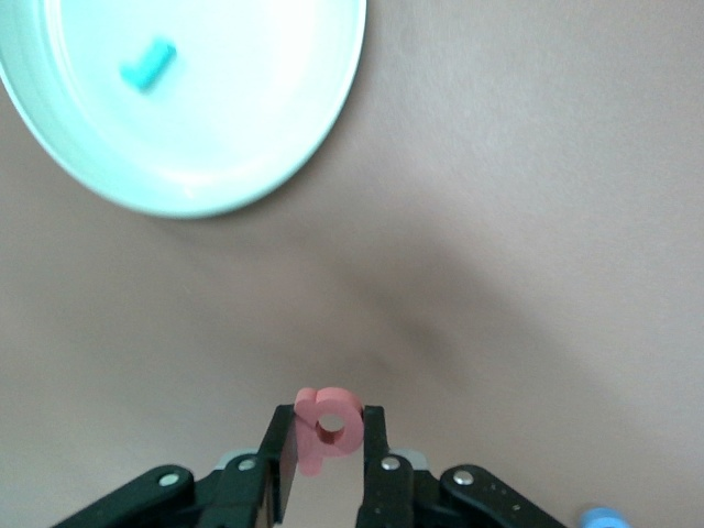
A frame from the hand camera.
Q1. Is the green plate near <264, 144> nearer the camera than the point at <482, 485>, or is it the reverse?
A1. The point at <482, 485>

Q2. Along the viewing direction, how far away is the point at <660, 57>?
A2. 19.5 cm

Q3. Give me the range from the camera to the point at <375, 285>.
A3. 24.1 cm

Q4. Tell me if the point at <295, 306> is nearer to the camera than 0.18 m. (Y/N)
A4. N

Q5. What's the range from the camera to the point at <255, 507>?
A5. 9.2 cm

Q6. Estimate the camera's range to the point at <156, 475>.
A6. 10.9 cm

